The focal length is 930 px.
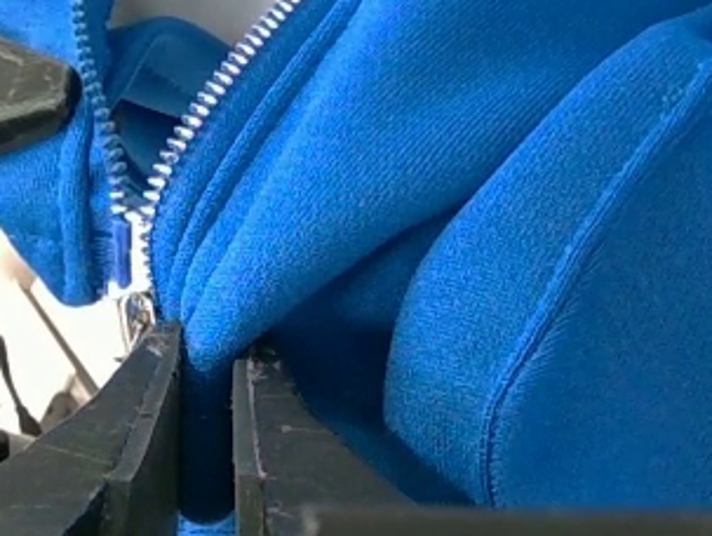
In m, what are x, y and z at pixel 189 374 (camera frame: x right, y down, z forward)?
(-0.024, 0.015, 0.129)

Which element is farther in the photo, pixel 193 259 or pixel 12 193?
pixel 12 193

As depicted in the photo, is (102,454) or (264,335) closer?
(102,454)

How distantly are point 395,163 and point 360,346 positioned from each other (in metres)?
0.028

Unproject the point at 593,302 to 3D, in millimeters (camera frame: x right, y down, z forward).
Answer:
(32, 5, 133)

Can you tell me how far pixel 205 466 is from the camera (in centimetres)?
12.8

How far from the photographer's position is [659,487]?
0.441 feet

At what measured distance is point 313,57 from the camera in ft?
0.465

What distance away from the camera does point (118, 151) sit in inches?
6.60

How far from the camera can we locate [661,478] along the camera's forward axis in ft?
0.441

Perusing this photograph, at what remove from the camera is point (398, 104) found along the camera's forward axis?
136 millimetres

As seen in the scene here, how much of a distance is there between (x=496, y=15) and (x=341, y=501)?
9.4cm

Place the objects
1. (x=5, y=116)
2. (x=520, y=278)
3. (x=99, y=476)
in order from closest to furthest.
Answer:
(x=99, y=476) → (x=520, y=278) → (x=5, y=116)

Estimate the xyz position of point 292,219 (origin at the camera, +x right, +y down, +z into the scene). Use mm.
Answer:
(-10, -7, 128)

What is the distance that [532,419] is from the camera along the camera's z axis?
4.97 inches

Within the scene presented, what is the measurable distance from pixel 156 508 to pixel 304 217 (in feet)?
0.150

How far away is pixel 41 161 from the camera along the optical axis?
174mm

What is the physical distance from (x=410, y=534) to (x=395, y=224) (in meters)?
0.101

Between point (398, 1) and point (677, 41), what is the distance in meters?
0.047

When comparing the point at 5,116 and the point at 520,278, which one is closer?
the point at 520,278

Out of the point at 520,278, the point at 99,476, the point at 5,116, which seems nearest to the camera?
the point at 99,476

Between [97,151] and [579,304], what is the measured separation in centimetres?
9.3

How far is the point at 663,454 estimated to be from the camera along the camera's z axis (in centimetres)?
13.5
